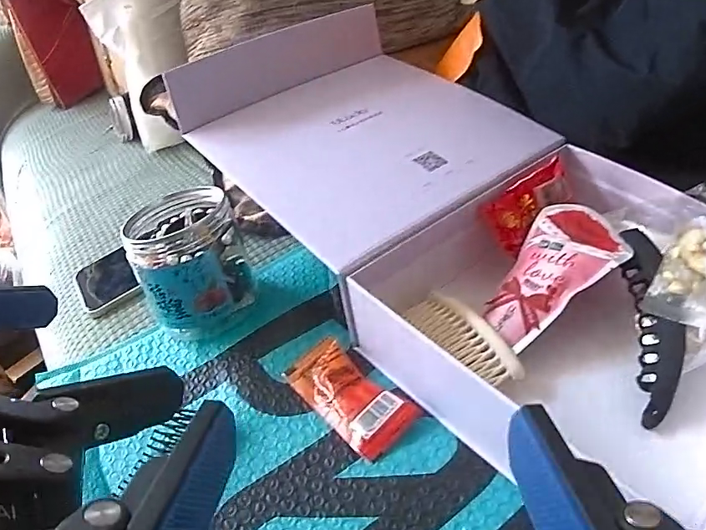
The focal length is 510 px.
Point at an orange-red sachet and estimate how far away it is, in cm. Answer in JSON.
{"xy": [353, 403], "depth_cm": 27.8}
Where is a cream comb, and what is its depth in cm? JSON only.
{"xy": [466, 335], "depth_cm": 29.6}
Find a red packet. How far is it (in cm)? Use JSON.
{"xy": [520, 201], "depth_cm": 34.1}
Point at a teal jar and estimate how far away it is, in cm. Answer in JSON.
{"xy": [190, 265], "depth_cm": 30.5}
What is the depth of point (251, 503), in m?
0.244
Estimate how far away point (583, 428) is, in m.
0.253
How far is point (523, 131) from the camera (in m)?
0.382
